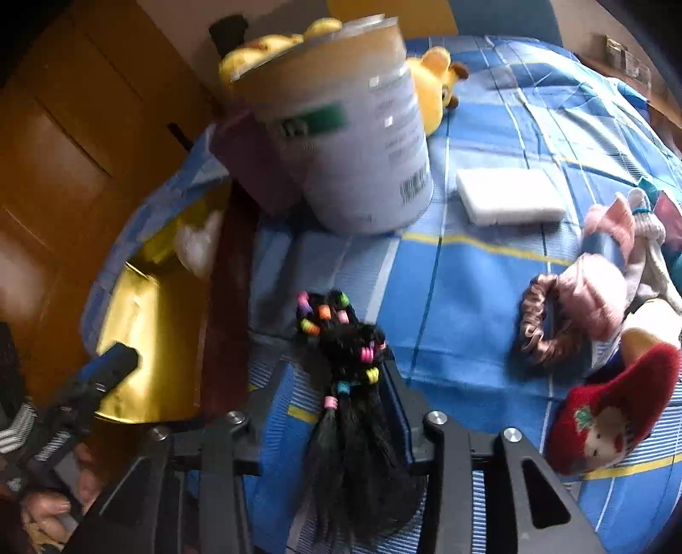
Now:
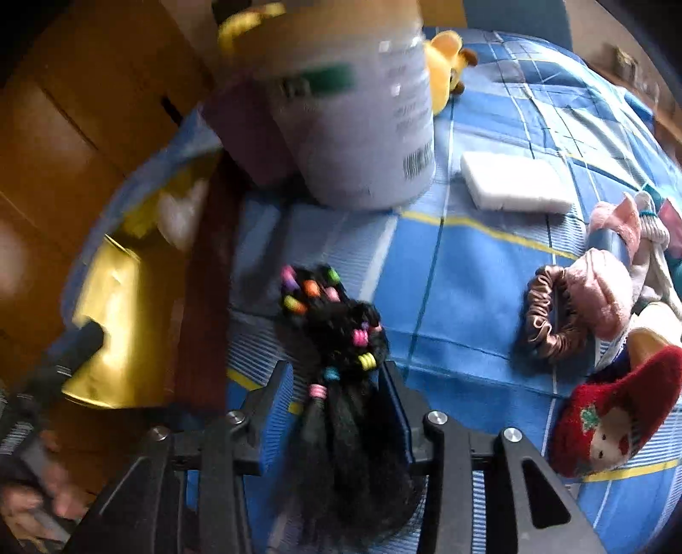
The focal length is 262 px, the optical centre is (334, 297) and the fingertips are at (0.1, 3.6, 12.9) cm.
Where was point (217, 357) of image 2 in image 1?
[240, 376]
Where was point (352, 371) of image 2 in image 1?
[361, 386]
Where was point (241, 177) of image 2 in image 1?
[253, 205]
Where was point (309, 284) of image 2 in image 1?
[322, 308]
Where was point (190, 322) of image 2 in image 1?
[212, 344]
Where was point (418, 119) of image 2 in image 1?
[410, 147]
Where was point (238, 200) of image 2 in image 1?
[252, 228]
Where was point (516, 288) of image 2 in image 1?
[511, 299]
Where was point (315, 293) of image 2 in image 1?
[327, 316]
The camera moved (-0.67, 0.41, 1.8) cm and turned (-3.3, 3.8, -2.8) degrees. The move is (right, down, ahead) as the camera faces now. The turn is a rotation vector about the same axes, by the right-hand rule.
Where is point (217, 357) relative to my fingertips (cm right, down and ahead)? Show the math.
Match in image 1: (240, 376)
Lens distortion: small
With the camera's turn undone = (240, 376) rotated by (3.3, -3.8, 2.8) degrees = (218, 357)
Shift in x = 218 - 217 = 1 px, too small to triangulate
Depth by eye ~ 16.8 cm
Right of the camera ~ -8.3 cm
Down from the camera ~ 4.2 cm
Offset = (right, down, depth) - fingertips = (-8.3, 4.2, 16.8) - (0.1, 3.6, 12.9) = (-8.4, 0.6, 3.9) cm
Is that point where the fingertips would close? no
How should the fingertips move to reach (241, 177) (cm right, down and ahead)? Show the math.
Match in image 1: (253, 205)
Lens distortion: too large to triangulate
Depth by eye ~ 25.4 cm
Right of the camera ~ -10.2 cm
Down from the camera ~ -13.3 cm
Offset = (right, down, depth) - fingertips = (-10.2, -13.3, 25.4) - (0.1, 3.6, 12.9) = (-10.3, -16.9, 12.5) cm
Is that point where the fingertips would close? no
